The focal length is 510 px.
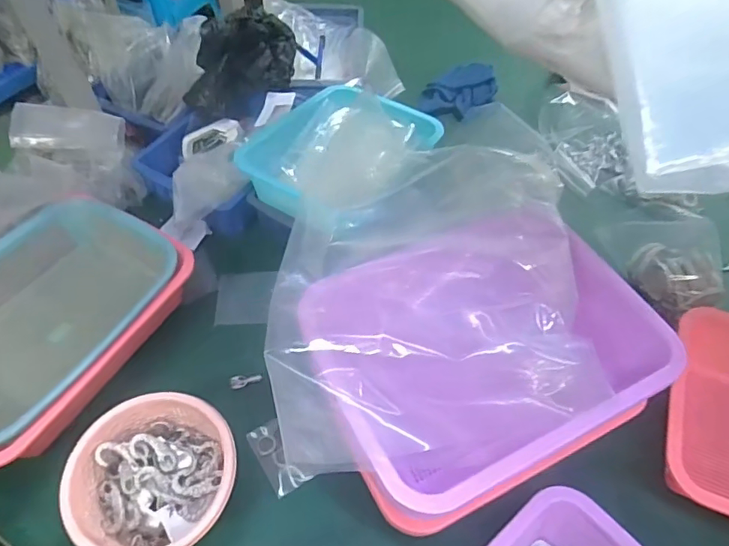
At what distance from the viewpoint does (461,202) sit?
1.970 feet

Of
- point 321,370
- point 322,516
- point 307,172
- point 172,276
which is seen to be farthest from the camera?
point 307,172

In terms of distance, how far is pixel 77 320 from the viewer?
635 mm

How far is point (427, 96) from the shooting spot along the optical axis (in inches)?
36.90

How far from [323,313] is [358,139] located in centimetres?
33.3

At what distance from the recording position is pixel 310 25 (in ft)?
3.204

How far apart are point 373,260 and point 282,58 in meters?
0.503

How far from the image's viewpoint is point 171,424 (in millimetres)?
545

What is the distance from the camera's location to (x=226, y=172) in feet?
2.219

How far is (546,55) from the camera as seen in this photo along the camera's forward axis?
26.2 cm

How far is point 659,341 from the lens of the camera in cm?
47.7

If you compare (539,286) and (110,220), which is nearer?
(539,286)

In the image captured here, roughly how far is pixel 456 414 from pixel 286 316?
17.6cm

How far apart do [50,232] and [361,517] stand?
0.517 meters

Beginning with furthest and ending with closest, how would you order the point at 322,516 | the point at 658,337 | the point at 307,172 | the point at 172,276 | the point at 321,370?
the point at 307,172 > the point at 172,276 > the point at 322,516 > the point at 658,337 > the point at 321,370

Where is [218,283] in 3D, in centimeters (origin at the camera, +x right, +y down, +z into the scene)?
(-20.0, 1.5, 70.7)

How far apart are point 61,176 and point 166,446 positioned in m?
0.394

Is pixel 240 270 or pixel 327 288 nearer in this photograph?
pixel 327 288

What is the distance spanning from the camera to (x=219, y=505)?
1.518ft

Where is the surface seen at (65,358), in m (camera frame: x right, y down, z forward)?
(-0.363, 0.103, 0.625)

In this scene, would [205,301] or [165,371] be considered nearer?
[165,371]

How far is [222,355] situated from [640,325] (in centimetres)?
47.6

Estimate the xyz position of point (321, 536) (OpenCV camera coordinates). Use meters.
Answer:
(-0.045, 0.274, 0.535)
